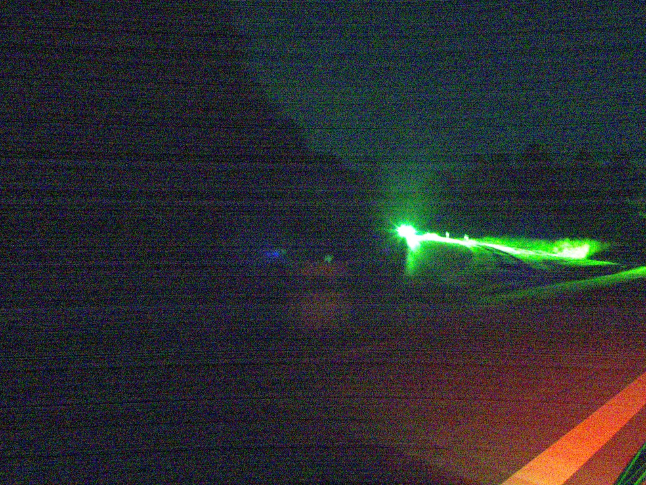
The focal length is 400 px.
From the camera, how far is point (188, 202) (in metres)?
16.8

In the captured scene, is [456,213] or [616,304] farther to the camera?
[456,213]

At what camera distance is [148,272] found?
13.1 m

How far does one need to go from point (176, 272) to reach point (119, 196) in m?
3.21

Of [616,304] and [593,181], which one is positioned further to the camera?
[593,181]

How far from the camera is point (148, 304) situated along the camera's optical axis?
1029 centimetres

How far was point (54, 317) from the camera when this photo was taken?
883cm

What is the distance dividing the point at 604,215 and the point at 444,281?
217 feet

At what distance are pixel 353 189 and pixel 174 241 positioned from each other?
20.3m

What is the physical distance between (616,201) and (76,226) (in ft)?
250

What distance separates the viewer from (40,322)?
322 inches

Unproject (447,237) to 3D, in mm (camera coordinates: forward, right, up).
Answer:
(59031, 18548, 730)

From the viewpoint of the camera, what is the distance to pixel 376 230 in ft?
140

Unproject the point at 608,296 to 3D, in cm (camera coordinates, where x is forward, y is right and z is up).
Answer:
(1043, 765, -140)

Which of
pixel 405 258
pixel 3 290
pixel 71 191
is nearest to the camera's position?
pixel 3 290

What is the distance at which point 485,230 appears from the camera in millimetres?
70524

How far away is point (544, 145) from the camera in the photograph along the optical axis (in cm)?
7110

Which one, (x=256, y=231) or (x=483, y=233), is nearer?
(x=256, y=231)

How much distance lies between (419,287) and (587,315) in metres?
4.74

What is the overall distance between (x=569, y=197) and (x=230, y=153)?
65.4 meters

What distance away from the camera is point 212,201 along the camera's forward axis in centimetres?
1732

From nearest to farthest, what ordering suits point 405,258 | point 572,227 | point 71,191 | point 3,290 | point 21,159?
point 3,290, point 21,159, point 71,191, point 405,258, point 572,227

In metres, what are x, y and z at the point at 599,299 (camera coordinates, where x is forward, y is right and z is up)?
(9.95, 7.08, -1.40)
